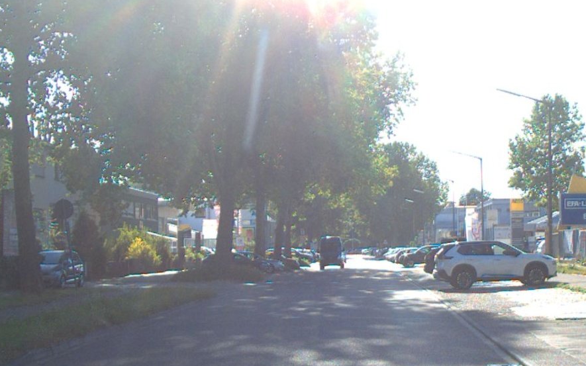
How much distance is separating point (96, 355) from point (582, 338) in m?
8.08

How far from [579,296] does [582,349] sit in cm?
1340

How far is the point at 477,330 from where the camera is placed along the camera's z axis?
66.9 ft

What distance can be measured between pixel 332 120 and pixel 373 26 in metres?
5.04

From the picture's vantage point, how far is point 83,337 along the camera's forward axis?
1989cm

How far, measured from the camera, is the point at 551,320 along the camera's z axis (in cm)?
2137

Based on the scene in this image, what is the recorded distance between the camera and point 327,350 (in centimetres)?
1687

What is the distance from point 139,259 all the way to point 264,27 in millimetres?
24890

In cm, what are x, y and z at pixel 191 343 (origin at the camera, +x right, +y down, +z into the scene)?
(-176, 268, 1877)

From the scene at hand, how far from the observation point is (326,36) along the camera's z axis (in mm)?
55869

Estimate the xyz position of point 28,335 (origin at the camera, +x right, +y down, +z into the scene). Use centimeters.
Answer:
(-436, 242, 1809)

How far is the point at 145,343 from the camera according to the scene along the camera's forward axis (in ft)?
63.9

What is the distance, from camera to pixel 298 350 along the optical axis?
55.3 ft

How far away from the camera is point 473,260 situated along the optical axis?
39.1 metres

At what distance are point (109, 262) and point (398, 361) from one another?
5044 cm

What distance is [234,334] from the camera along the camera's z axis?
20.0 meters

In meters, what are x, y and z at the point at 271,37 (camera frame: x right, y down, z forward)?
(-1.00, -6.58, 51.66)
